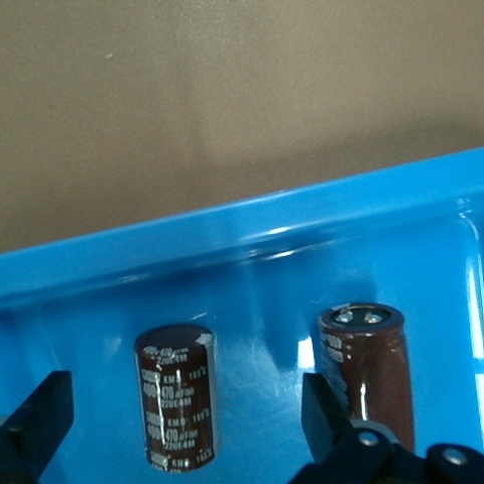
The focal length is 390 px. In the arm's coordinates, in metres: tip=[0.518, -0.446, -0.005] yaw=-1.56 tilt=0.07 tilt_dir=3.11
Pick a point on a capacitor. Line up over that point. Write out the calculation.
Capacitor: pixel (176, 394)
Going straight down, the gripper lands at: (187, 394)
Error right in the picture ≈ -0.002 m
Error up in the picture ≈ 0.015 m
Picture right, in the arm's axes = (cos(yaw), sin(yaw)) = (cos(-1.56), sin(-1.56)) = (0.011, -1.000)
Picture up, in the arm's axes = (-sin(yaw), cos(yaw)) = (1.000, 0.011)
Move = error right · picture right + error up · picture up = -0.002 · (0.011, -1.000) + 0.015 · (1.000, 0.011) = (0.015, 0.002) m
Target = tip + move = (0.518, -0.446) + (0.015, 0.002) = (0.533, -0.444) m
Length of the move = √(0.015² + 0.002²) = 0.015 m
Lined up before moving (within 0.02 m)? 0.015 < 0.02, so yes
